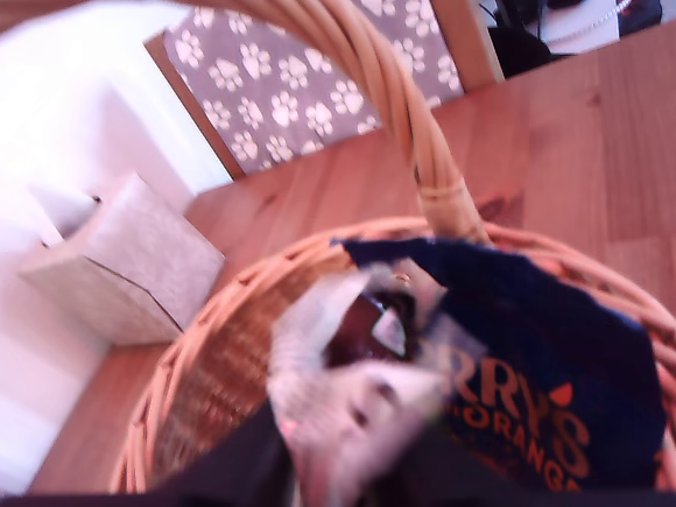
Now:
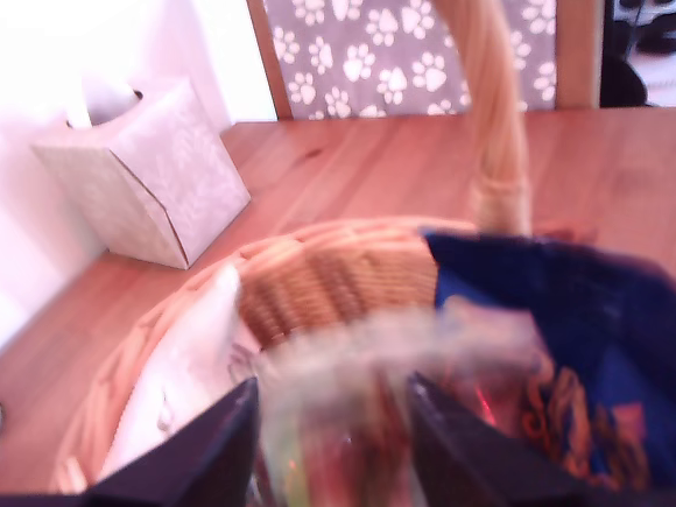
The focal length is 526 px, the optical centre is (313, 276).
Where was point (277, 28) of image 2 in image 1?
[205, 102]
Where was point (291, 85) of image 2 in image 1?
[234, 146]
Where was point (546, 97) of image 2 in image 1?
[453, 86]
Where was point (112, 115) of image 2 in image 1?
[79, 225]
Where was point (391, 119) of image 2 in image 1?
[329, 148]
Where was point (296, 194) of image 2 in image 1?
[264, 240]
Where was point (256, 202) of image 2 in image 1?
[231, 259]
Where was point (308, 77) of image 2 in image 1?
[246, 135]
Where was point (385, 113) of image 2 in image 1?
[322, 144]
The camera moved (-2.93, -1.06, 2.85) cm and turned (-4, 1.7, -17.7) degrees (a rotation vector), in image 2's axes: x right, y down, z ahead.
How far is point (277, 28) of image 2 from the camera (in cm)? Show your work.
In image 1: (205, 102)
Lens distortion: small
Corrected for the turn = (205, 102) rotated by (4, -1.7, 17.7) degrees = (251, 32)
Disparity in x = 251 - 277 = -26 px
Pixels from centre = 251 - 313 = -62 px
Depth = (focal length · move right - pixels from centre · move ahead) / disparity = (526 · (-2.93) - (-62) · 2.85) / (-26) = (-1541.18 - (-176.7)) / (-26) = -1364.48 / (-26) = 52.5 cm
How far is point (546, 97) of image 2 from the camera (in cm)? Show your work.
In image 1: (453, 86)
Lens distortion: small
Corrected for the turn = (453, 86) rotated by (4, -1.7, 17.7) degrees = (497, 97)
Disparity in x = 497 - 546 = -49 px
Pixels from centre = 497 - 313 = 184 px
Depth = (focal length · move right - pixels from centre · move ahead) / disparity = (526 · (-2.93) - 184 · 2.85) / (-49) = (-1541.18 - 524.4) / (-49) = -2065.58 / (-49) = 42.2 cm
